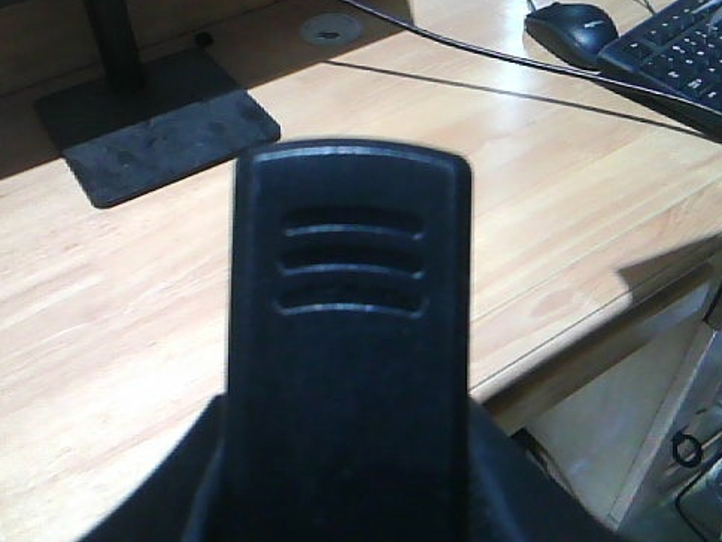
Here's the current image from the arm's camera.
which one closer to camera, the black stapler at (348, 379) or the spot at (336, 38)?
the black stapler at (348, 379)
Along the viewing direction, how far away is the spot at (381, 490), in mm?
~86 mm
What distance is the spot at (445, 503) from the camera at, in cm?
~8.4 cm
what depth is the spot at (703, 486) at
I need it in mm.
~1300 mm
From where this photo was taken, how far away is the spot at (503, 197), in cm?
~59.6 cm
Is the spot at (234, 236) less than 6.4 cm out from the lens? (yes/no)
no
